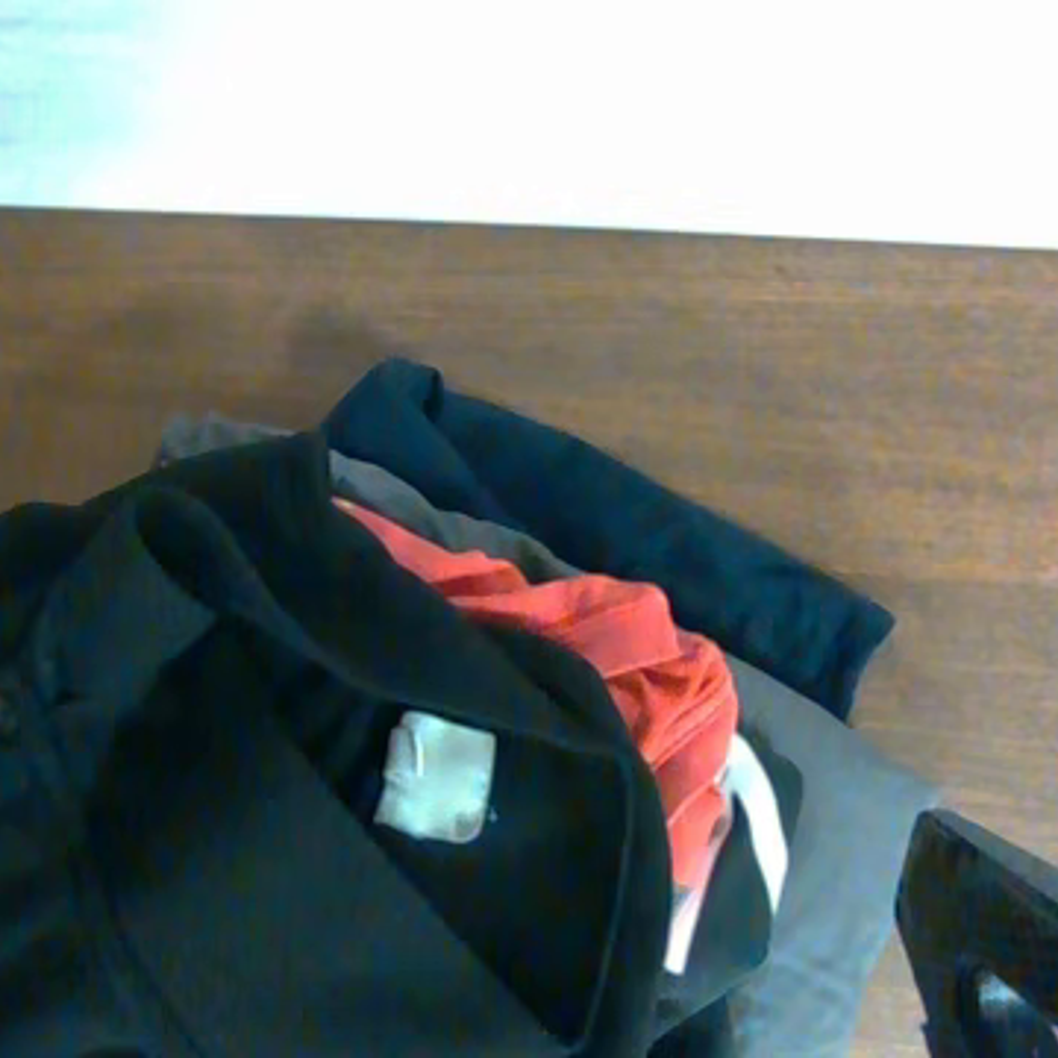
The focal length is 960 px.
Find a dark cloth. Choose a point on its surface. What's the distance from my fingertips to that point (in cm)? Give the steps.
Where the fingertips would meet: at (437, 868), depth ~ 9.5 cm
Dark cloth: at (498, 468), depth ~ 39.1 cm
Forward = object depth - fingertip depth = 39.1 - 9.5 = 29.6 cm
Right of the fingertips ~ 2.2 cm
Down from the fingertips ~ -5.9 cm
Straight-line distance = sqrt(forward**2 + right**2 + down**2) = sqrt(29.6**2 + 2.2**2 + (-5.9)**2) = 30.3 cm
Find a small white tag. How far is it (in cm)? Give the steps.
Location: (439, 753)
Opposite edges: (426, 839), (448, 720)
Span in pixels = sqrt((448 - 426)**2 + (839 - 720)**2) = 121 px
Physical span ~ 2.8 cm
Depth = focal length * physical span / span in pixels = 960 * 2.8 / 121 = 22.2 cm
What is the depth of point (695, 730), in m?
0.282
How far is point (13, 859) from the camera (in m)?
0.237
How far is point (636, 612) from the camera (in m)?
0.290
